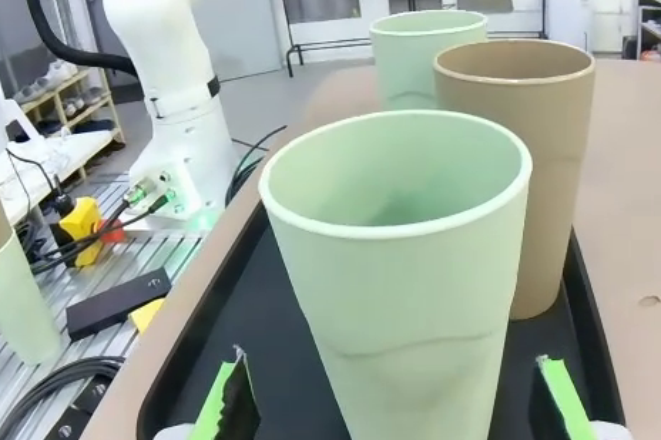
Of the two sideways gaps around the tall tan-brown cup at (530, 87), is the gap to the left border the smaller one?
no

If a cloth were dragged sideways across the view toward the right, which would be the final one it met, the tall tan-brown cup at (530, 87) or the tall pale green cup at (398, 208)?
the tall tan-brown cup

